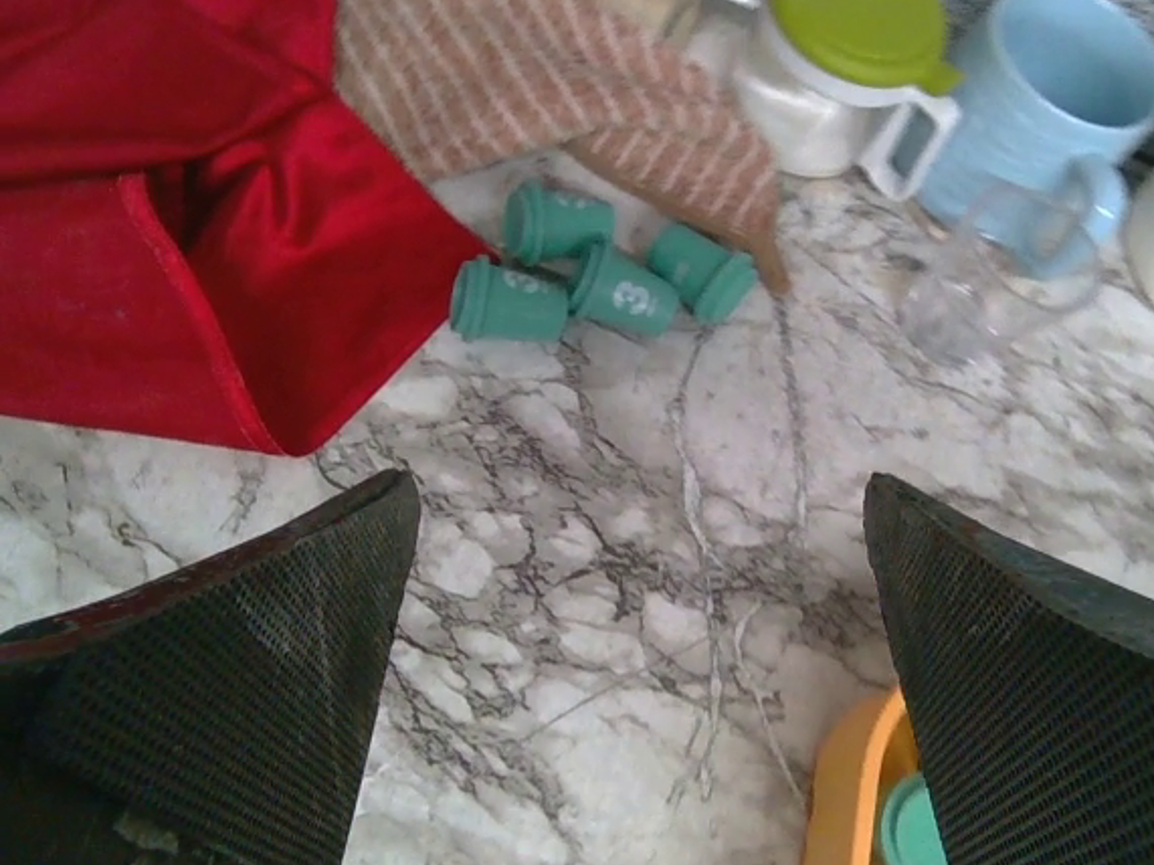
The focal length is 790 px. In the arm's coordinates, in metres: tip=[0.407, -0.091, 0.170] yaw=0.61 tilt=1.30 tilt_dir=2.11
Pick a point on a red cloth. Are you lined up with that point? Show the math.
Red cloth: at (227, 263)
Going straight down, the gripper lands at: (528, 613)
Error right in the image: about -0.129 m
Error up in the image: about 0.130 m
Image right, in the arm's axes = (cos(yaw), sin(yaw)) = (cos(0.61), sin(0.61)) = (0.820, 0.573)
Image up, in the arm's axes = (-sin(yaw), cos(yaw)) = (-0.573, 0.820)
Move = error right * image right + error up * image up = -0.129 * (0.820, 0.573) + 0.130 * (-0.573, 0.820) = (-0.180, 0.033) m
Goal = tip + move = (0.407, -0.091) + (-0.180, 0.033) = (0.227, -0.058) m
Distance to move = sqrt((-0.180)^2 + 0.033^2) = 0.183 m
Lined up (within 0.02 m)? 0.183 >= 0.02, so no
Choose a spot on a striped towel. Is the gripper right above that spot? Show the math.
Striped towel: at (477, 61)
Going straight down, the gripper lands at: (528, 613)
Error right in the image: about -0.039 m
Error up in the image: about 0.221 m
Image right, in the arm's axes = (cos(yaw), sin(yaw)) = (cos(0.61), sin(0.61)) = (0.820, 0.573)
Image up, in the arm's axes = (-sin(yaw), cos(yaw)) = (-0.573, 0.820)
Move = error right * image right + error up * image up = -0.039 * (0.820, 0.573) + 0.221 * (-0.573, 0.820) = (-0.159, 0.159) m
Goal = tip + move = (0.407, -0.091) + (-0.159, 0.159) = (0.248, 0.068) m
Distance to move = sqrt((-0.159)^2 + 0.159^2) = 0.225 m
Lined up (within 0.02 m)? 0.225 >= 0.02, so no
